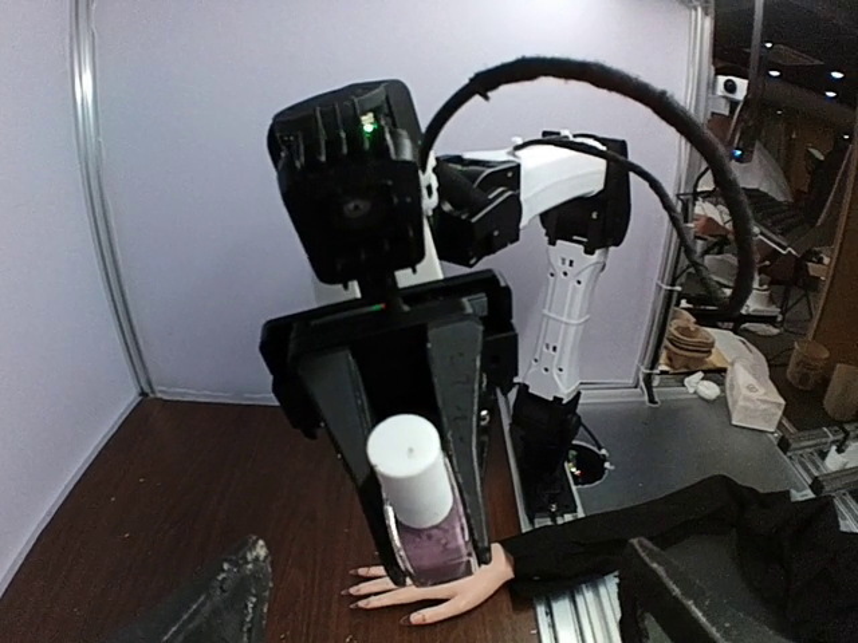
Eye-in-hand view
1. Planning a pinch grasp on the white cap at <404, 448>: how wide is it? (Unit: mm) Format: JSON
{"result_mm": 15}
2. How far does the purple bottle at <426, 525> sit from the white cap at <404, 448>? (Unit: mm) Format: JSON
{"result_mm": 29}
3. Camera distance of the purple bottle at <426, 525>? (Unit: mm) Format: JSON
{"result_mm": 108}
